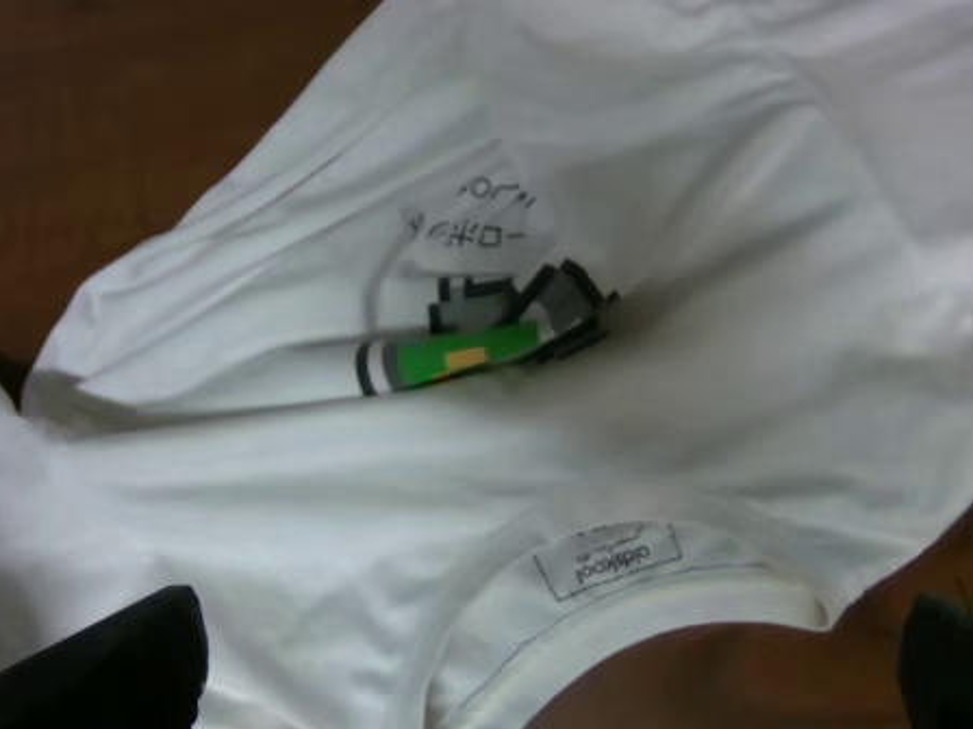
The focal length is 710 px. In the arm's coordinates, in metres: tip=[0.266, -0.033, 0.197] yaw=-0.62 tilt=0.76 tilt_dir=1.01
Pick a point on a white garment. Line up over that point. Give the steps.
White garment: at (841, 174)
Going straight down, the gripper lands at: (573, 633)
Error right in the image ≈ 0.122 m
Error up in the image ≈ 0.196 m
Image right, in the arm's axes = (cos(yaw), sin(yaw)) = (cos(-0.62), sin(-0.62)) = (0.814, -0.581)
Image up, in the arm's axes = (-sin(yaw), cos(yaw)) = (0.581, 0.814)
Move = error right * image right + error up * image up = 0.122 * (0.814, -0.581) + 0.196 * (0.581, 0.814) = (0.213, 0.089) m
Target = tip + move = (0.266, -0.033) + (0.213, 0.089) = (0.479, 0.056) m
Length of the move = sqrt(0.213^2 + 0.089^2) = 0.231 m
Already lined up (within 0.02 m)? 0.231 >= 0.02, so no
